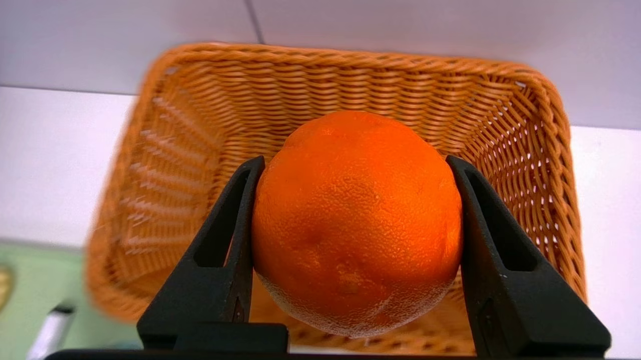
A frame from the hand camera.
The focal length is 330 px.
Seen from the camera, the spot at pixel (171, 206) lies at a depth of 25.6 cm.
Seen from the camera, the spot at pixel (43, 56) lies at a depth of 31.1 cm.
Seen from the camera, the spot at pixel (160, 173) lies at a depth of 24.8 cm.
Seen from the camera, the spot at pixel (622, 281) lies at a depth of 26.9 cm.
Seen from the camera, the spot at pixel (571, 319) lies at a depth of 7.0 cm.
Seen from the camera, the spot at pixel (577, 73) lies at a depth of 25.0 cm.
